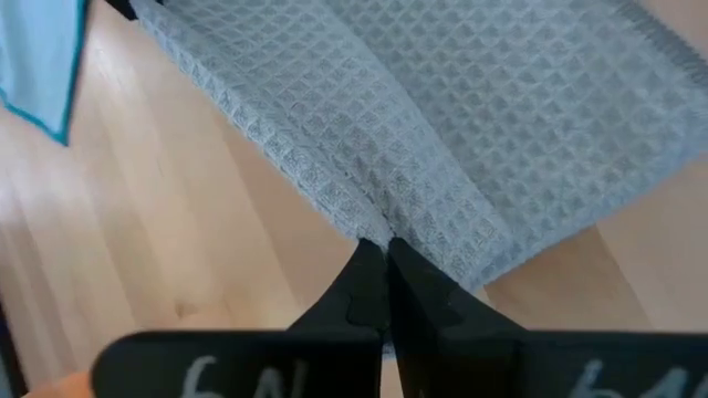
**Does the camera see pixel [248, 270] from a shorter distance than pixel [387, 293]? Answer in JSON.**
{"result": false}

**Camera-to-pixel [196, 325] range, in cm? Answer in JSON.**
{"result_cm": 22.3}

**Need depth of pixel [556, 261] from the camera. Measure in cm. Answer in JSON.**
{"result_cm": 13.5}

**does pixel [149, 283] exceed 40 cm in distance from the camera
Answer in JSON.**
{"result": false}

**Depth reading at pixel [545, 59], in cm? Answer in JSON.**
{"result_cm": 12.5}

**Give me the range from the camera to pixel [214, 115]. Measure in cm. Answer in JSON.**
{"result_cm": 20.4}

